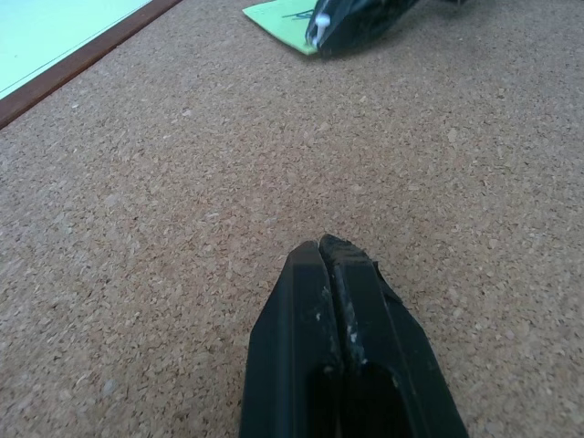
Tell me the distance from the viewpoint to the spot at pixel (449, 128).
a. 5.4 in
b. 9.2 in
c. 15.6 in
a. 5.4 in
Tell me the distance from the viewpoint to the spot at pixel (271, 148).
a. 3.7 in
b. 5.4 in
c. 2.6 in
b. 5.4 in
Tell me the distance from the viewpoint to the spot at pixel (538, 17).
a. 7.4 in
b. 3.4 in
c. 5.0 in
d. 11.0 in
a. 7.4 in
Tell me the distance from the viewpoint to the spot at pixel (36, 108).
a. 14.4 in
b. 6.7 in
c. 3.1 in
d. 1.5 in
b. 6.7 in
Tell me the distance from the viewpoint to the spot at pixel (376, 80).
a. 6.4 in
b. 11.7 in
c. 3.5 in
a. 6.4 in
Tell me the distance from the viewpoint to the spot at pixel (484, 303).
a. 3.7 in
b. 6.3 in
a. 3.7 in
